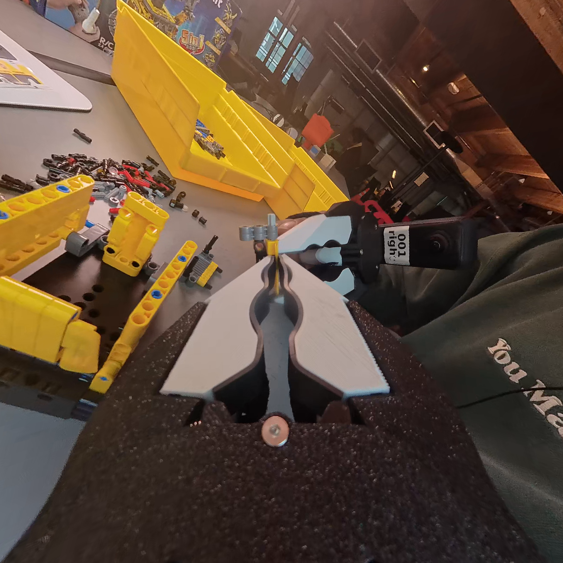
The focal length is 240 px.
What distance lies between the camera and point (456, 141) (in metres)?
3.193

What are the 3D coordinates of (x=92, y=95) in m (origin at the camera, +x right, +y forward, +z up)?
(-0.268, 0.335, 0.264)

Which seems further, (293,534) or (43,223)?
(43,223)

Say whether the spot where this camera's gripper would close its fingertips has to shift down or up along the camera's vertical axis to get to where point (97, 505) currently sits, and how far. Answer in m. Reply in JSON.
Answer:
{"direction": "down", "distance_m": 0.054}

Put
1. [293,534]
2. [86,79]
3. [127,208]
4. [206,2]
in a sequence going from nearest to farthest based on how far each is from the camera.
[293,534] < [127,208] < [86,79] < [206,2]

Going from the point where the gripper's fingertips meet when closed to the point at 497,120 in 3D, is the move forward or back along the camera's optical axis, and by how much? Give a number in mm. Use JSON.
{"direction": "forward", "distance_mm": 3802}

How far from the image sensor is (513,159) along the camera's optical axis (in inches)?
180.49

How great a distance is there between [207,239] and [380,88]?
5750 mm

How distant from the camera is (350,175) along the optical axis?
3.965 metres

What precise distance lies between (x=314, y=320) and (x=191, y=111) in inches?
12.32

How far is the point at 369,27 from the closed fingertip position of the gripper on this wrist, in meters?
5.739

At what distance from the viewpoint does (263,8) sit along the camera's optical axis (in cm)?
343.0

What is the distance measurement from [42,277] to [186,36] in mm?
664

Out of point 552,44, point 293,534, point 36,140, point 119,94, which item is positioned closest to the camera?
point 293,534

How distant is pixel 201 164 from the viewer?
0.318 metres

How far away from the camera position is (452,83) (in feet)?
13.574

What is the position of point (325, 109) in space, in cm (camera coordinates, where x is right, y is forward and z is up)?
(82.6, 447.8, 326.1)

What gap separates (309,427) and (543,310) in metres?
0.314

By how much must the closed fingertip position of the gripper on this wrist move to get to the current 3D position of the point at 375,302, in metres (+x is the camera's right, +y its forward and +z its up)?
(0.163, 0.255, -0.051)

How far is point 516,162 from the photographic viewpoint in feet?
14.722

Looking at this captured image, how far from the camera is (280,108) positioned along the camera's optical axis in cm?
413.4

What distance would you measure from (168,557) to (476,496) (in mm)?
56

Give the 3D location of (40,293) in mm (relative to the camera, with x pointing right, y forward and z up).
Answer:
(-87, 85, -4)

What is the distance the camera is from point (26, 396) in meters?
0.105

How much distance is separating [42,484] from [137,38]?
49.8cm

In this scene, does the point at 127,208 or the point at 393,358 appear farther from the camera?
the point at 127,208

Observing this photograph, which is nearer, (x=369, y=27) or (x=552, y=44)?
(x=552, y=44)
